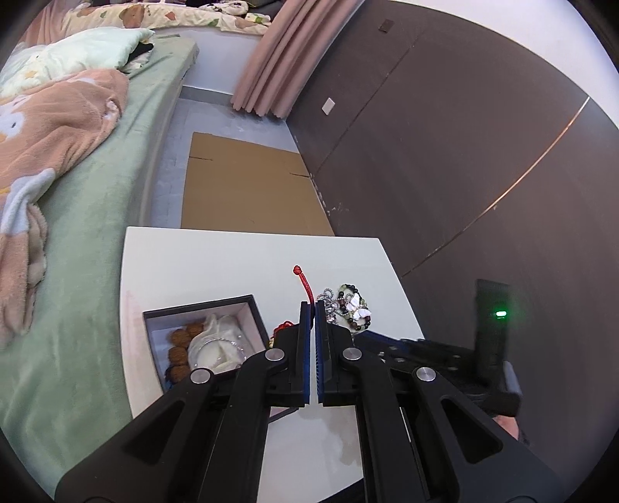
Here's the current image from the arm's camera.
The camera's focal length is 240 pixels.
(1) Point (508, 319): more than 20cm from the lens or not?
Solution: No
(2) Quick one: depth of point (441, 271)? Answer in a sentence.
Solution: It's roughly 70cm from the lens.
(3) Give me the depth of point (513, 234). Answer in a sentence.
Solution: The camera is 49cm from point (513, 234).
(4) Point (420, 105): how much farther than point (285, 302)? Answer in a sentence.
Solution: Point (420, 105) is 44cm farther back.
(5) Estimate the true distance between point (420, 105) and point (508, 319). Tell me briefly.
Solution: Roughly 92cm in a straight line.
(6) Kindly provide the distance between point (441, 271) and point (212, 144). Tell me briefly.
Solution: About 120cm.
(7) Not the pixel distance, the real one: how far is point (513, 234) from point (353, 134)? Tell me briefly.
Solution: approx 85cm
